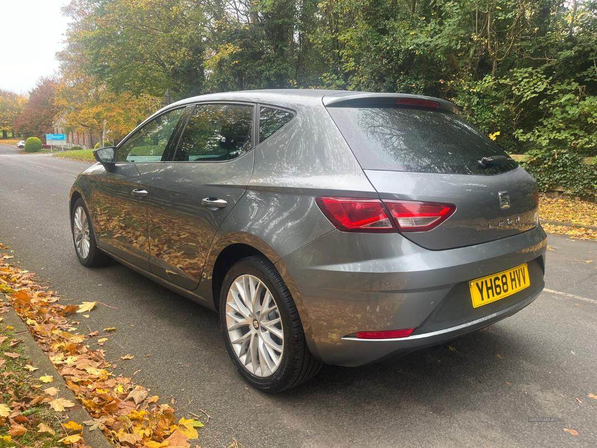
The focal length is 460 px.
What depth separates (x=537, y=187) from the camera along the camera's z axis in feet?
9.70

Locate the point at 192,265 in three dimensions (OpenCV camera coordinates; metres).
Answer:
(-0.72, 0.28, 3.15)

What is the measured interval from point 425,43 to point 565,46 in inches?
127

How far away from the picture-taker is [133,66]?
27250mm

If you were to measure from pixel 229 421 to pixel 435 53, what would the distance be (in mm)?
11736

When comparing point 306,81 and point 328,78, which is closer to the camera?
point 328,78

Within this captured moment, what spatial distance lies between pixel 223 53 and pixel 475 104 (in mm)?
12369

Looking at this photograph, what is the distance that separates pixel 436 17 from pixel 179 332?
483 inches

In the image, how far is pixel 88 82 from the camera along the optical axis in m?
37.2

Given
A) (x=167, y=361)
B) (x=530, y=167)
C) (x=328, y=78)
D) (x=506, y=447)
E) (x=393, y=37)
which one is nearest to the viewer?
(x=506, y=447)

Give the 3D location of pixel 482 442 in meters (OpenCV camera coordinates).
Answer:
(0.90, 1.07, 2.26)

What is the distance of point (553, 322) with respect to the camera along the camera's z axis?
375cm

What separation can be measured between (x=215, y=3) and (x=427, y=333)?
22238 mm

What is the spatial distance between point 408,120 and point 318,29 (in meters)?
17.5

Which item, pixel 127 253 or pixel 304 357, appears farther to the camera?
pixel 127 253

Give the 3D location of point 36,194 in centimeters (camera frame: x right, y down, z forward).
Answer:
(-619, -69, 1093)

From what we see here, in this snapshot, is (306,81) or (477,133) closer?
(477,133)

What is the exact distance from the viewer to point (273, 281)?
8.11ft

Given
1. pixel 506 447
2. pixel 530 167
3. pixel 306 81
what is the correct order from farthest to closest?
pixel 306 81 > pixel 530 167 > pixel 506 447

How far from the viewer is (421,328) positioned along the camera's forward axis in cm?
222

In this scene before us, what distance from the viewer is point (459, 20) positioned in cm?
1139

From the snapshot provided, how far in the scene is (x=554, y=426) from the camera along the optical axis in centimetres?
239

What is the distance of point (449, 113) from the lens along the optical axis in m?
3.04
